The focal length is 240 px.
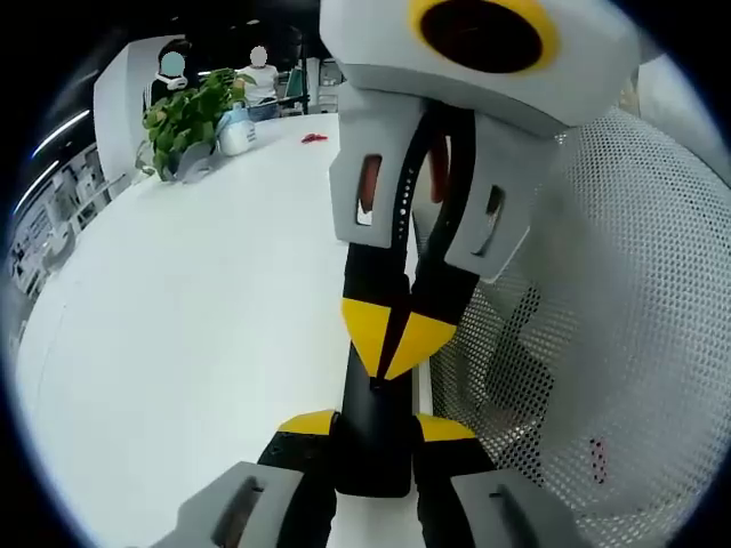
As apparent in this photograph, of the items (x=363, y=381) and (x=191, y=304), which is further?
(x=191, y=304)

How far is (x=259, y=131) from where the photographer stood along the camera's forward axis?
74.4cm

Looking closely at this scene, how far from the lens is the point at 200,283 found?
190mm

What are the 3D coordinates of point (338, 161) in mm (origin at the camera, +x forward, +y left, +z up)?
(82, 15, 50)

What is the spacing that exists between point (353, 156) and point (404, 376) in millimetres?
118

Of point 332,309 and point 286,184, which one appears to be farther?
point 286,184

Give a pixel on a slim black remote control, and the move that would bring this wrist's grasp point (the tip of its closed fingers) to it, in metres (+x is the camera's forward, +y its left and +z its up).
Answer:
[371, 457], offset (-0.031, 0.000, -0.025)

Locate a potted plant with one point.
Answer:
(183, 120)

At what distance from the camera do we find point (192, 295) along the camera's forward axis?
179 mm

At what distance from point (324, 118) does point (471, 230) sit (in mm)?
1199

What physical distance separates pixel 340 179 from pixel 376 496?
5.85 inches

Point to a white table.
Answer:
(170,341)

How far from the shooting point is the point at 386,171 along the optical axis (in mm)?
80

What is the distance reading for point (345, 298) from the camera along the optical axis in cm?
10.4

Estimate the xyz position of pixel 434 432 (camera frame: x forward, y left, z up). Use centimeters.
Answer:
(8.3, -2.2, -5.5)

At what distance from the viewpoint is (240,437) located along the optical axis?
11.0cm

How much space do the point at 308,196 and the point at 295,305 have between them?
19.1 cm

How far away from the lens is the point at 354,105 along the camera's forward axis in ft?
0.23

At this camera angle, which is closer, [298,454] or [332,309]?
[298,454]

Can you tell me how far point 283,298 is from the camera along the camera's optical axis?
18.5 centimetres
